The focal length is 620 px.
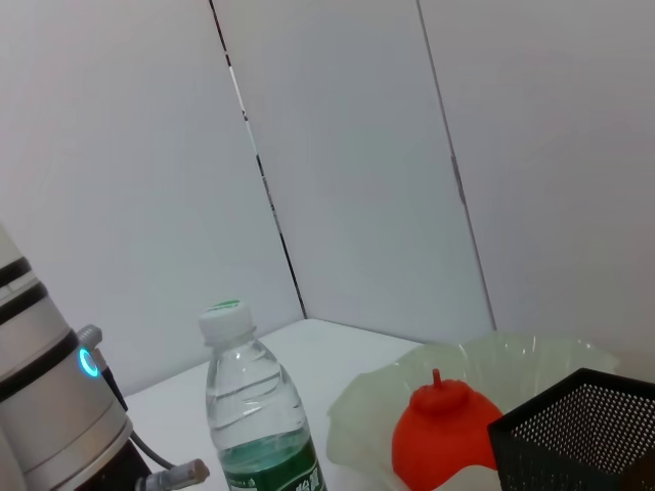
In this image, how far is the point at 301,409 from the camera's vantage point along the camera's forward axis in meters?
0.398

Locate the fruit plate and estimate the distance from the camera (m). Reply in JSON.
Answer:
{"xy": [533, 362], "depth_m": 0.514}

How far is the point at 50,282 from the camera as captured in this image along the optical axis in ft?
2.614

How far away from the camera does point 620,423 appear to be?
312 millimetres

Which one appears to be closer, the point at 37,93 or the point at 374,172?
the point at 374,172

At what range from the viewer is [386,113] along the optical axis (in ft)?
2.110

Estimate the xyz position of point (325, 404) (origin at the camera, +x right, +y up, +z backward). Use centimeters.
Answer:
(-0.9, -16.3, -64.0)

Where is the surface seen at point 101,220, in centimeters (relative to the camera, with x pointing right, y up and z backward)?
(-30.6, 3.5, -82.1)

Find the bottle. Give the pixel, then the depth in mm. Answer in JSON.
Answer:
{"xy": [255, 410], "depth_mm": 377}

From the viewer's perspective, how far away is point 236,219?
911 millimetres

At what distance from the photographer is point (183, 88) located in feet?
2.831

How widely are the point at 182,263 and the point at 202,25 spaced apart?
334 millimetres

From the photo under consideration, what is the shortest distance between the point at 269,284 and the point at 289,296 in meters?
0.038

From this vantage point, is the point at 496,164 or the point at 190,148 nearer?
the point at 496,164

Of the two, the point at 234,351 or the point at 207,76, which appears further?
the point at 207,76

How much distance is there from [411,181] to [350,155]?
0.105 m

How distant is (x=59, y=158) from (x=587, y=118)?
630 millimetres

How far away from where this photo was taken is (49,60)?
0.781 meters

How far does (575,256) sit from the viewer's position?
1.669 feet
